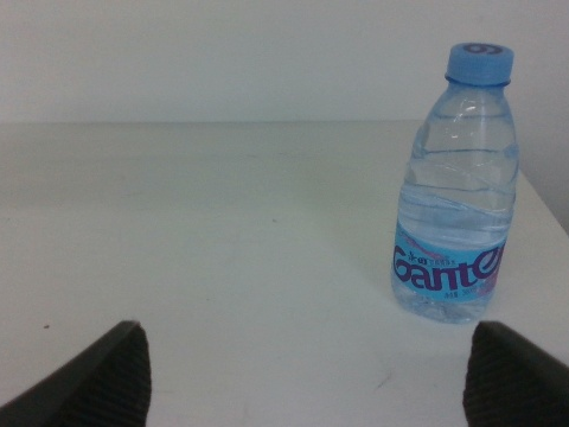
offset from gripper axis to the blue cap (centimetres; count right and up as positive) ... 8.9, 4.9
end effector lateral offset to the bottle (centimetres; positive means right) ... 8.9
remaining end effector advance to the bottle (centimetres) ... 17.8
